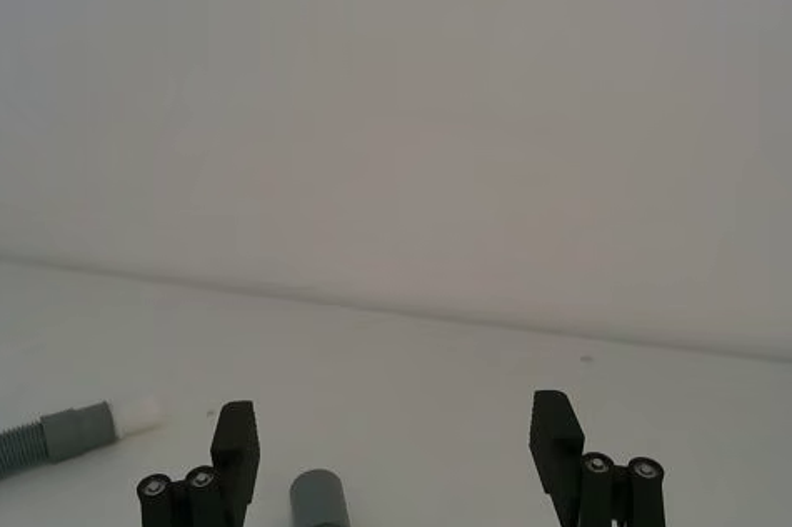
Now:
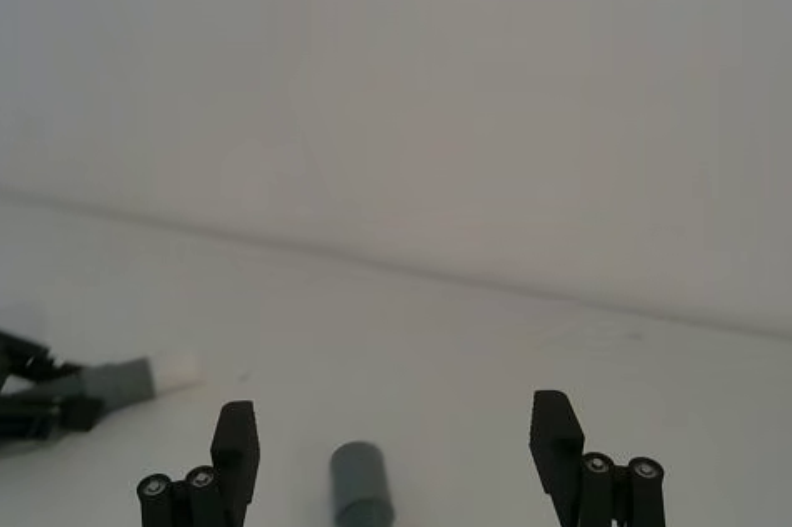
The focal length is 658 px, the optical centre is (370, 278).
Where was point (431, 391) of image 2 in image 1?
[388, 419]
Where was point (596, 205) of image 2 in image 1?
[539, 236]
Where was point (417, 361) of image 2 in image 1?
[374, 391]
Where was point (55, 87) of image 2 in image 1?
[14, 144]
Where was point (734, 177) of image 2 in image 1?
[664, 203]
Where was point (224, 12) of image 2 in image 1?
[177, 68]
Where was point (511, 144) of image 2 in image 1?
[455, 181]
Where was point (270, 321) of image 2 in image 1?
[231, 360]
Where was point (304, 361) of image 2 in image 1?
[264, 397]
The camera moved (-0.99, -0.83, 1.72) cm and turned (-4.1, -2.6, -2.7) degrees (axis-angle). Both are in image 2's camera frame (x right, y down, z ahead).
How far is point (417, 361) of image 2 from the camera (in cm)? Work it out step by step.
Match in image 1: (374, 391)
Lens distortion: small
With the camera's turn undone = (374, 391) rotated by (4.1, 2.6, 2.7) degrees = (400, 344)
Shift in x = 400 - 417 = -17 px
Pixels from centre = 400 - 370 = 30 px
Depth = (focal length · move right - pixels from centre · move ahead) / shift = (658 · (-0.99) - 30 · 1.72) / (-17) = (-651.42 - 51.6) / (-17) = -703.02 / (-17) = 41.4 cm
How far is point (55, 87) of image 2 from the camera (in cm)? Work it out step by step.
Match in image 1: (14, 144)
Lens distortion: small
With the camera's turn undone = (14, 144) rotated by (4.1, 2.6, 2.7) degrees = (53, 82)
Shift in y = 82 - 87 = -5 px, too small to triangulate
Depth by eye ≈ 55.6 cm
